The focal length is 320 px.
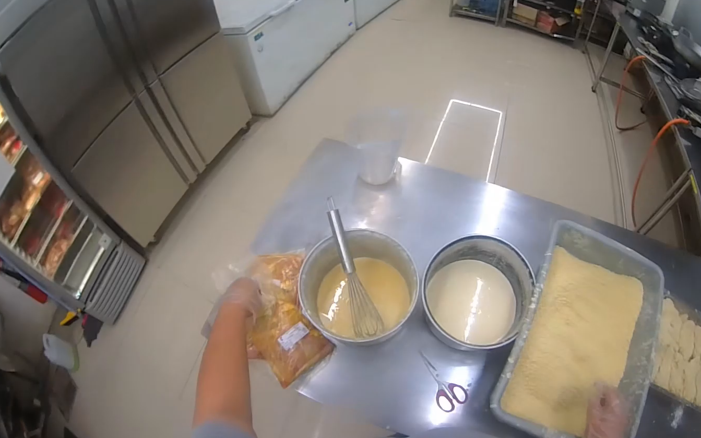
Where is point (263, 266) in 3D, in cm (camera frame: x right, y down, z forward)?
(-21.1, 11.4, 74.8)

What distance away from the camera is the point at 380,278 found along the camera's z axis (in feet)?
2.410

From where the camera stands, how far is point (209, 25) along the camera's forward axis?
1576 mm

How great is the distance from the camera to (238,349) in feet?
1.455

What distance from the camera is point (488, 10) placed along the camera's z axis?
10.960ft

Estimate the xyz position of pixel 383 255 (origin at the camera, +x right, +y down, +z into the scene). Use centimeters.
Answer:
(6.8, 7.8, 67.2)

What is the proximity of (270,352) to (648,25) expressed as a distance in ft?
12.689

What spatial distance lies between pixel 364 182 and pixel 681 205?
2614 mm

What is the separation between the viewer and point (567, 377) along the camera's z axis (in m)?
0.511

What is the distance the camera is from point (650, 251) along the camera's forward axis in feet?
2.154

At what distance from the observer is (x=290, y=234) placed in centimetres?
85.2

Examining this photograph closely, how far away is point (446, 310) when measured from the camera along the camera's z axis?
674 mm

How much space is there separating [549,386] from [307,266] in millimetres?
578

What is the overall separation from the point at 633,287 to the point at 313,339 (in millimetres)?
785

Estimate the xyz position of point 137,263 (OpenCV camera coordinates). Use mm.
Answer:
(-1515, 318, 1879)

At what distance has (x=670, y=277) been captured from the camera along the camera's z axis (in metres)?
0.629
